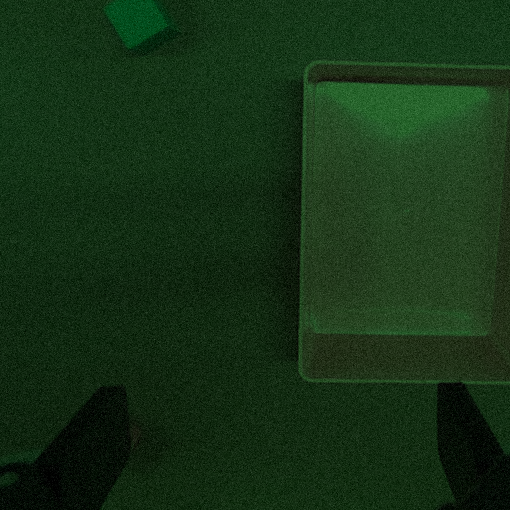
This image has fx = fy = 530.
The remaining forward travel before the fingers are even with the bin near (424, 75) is 39.8 centimetres.
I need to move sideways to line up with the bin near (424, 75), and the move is 12.6 centimetres right.
